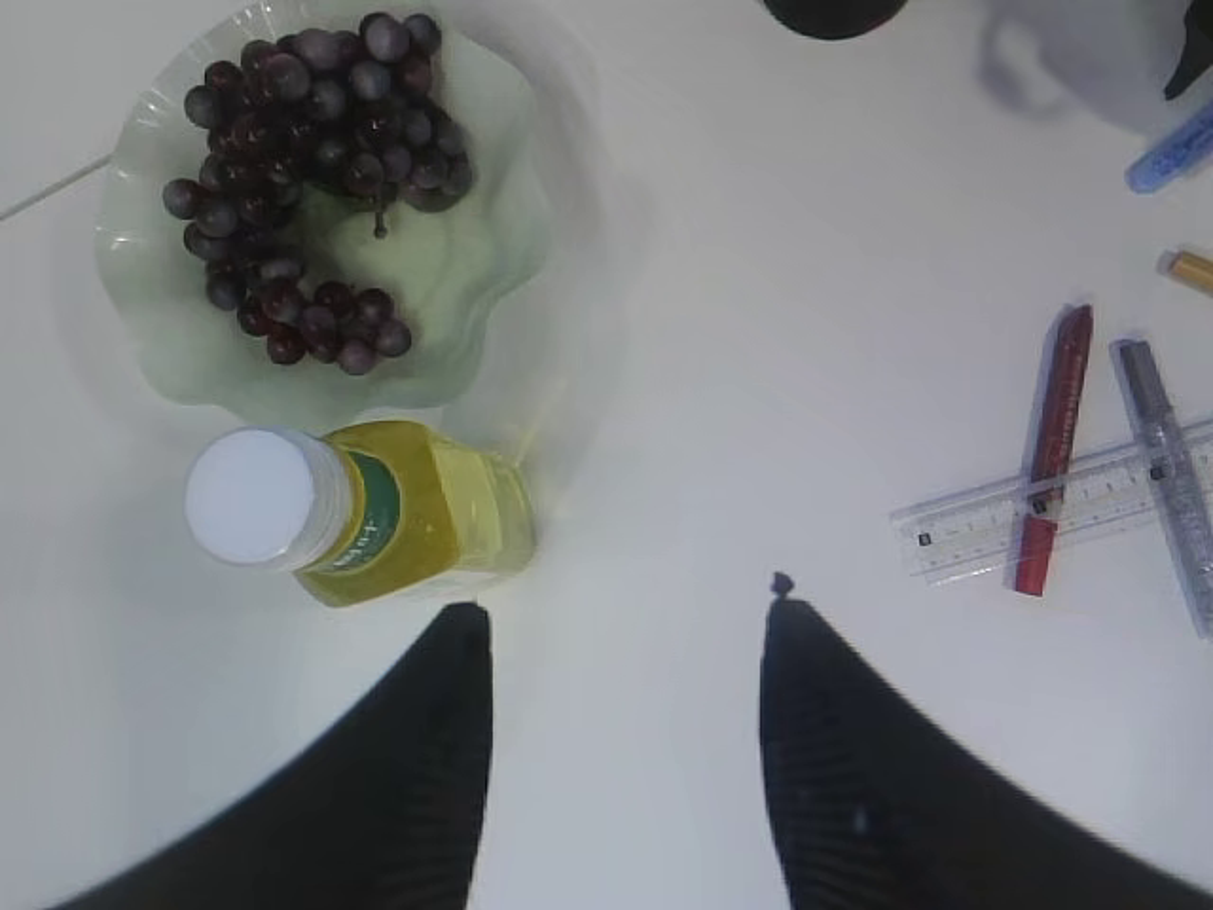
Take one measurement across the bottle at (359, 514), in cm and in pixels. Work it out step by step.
True span ≈ 6.1 cm
Edges: (355, 424), (363, 600)
Span in pixels = √((363 - 355)² + (600 - 424)²) = 176 px
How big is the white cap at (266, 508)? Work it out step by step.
True span ≈ 3.8 cm
Edges: (259, 565), (278, 428)
Span in pixels = √((278 - 259)² + (565 - 428)²) = 138 px
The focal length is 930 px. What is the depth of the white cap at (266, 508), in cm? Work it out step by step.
Depth = focal length × true span / span in pixels = 930 × 3.8 / 138 = 25.6 cm
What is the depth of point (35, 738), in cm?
47.5
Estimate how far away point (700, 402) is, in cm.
44.9
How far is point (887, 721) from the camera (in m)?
0.09
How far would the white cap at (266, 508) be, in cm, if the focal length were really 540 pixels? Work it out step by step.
Depth = focal length × true span / span in pixels = 540 × 3.8 / 138 = 14.9 cm
